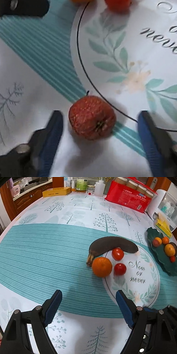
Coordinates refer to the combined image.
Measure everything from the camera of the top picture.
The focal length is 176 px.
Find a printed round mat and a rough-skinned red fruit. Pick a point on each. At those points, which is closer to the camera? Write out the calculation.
Printed round mat: at (166, 55), depth: about 14.5 cm
Rough-skinned red fruit: at (91, 121), depth: about 10.5 cm
Comparison: 10.5 < 14.5
Closer: rough-skinned red fruit
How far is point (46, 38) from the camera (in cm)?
17.0
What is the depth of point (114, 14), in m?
0.171
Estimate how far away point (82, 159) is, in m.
0.120
